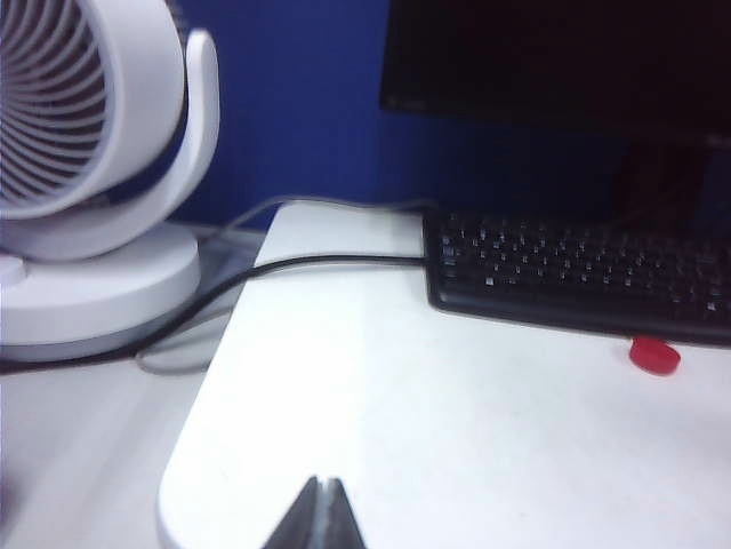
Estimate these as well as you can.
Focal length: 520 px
1. Find which of the spot at pixel (274, 103) and the spot at pixel (448, 249) lies farther from the camera. Answer in a sentence.
The farther one is the spot at pixel (274, 103).
2. How far does the camera sit from the spot at pixel (627, 17)? Tell me briefly.
Depth: 16.5 inches.
3. How far apart, point to point, are the keyboard at pixel (571, 269) and the spot at pixel (336, 293)? Tell me briefly.
Somewhere around 8.2 inches.
4. Checking: how far is the keyboard at pixel (571, 269) from my camera right now? Tell me briefly.
Estimated at 18.0 inches.
5. closer one? the spot at pixel (319, 193) / the spot at pixel (656, 103)
Tell me briefly.
the spot at pixel (656, 103)
6. At what distance from the camera does the spot at pixel (336, 293) appear? Tell me briefly.
Looks like 16.5 inches.
7. is the camera less than 9 inches away from the spot at pixel (500, 432)
(yes/no)
no
